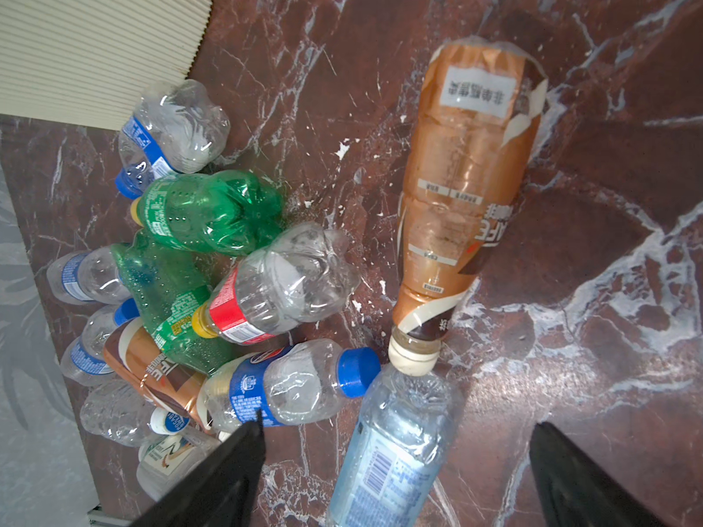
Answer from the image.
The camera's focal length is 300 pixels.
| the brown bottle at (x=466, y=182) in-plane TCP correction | right 3.3 cm / up 6.0 cm |
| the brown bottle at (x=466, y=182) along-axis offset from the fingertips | 6.9 cm |
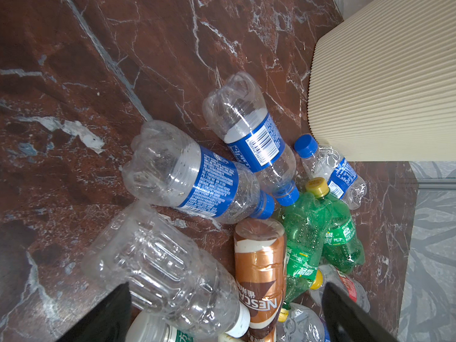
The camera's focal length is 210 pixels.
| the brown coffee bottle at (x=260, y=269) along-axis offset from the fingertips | 8.9 cm |
